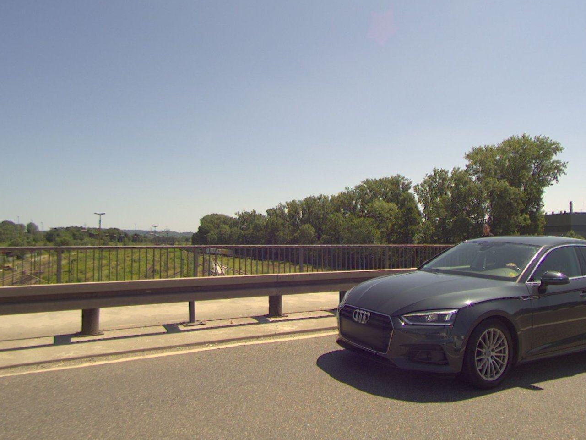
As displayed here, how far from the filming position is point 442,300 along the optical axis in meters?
4.40

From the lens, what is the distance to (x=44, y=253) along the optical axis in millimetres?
7844

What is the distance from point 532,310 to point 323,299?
4158mm

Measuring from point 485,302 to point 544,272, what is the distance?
117 centimetres

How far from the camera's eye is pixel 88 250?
8.19 m

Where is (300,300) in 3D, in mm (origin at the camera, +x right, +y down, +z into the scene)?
(127, 1377, 8026)

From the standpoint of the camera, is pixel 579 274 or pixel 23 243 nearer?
pixel 579 274

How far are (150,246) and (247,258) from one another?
79.1 inches

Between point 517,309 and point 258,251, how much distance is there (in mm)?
5935

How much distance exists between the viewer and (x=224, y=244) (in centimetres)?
950

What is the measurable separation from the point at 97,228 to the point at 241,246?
42.4 metres

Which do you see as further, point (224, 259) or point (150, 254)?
point (224, 259)

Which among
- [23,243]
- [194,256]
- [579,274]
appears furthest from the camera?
[194,256]

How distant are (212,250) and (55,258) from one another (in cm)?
289

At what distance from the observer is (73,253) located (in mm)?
8078

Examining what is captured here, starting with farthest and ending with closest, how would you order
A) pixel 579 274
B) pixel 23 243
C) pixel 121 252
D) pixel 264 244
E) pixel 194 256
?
pixel 264 244, pixel 194 256, pixel 121 252, pixel 23 243, pixel 579 274

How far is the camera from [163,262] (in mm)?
8819

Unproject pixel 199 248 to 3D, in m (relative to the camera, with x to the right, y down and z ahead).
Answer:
(-1.92, 0.55, 9.28)

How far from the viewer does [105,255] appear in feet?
27.4

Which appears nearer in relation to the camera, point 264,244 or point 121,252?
point 121,252

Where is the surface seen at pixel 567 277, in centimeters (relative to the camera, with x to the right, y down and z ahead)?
(296, 59, 488)

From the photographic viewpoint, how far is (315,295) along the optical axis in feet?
29.0

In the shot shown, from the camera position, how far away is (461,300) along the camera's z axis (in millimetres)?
4420
